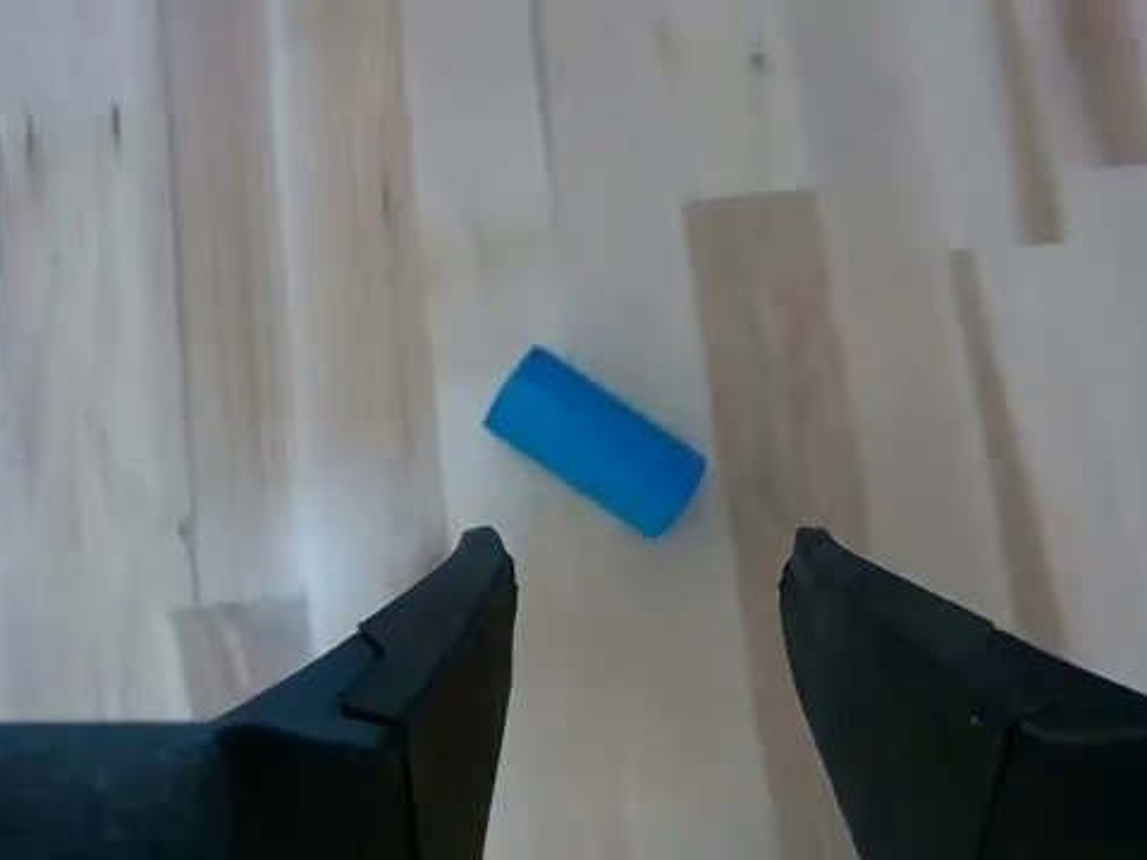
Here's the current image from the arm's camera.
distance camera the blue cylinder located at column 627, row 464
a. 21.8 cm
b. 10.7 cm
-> a
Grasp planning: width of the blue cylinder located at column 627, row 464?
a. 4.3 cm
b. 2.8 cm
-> b
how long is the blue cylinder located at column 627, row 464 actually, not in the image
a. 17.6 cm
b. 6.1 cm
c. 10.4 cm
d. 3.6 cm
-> b
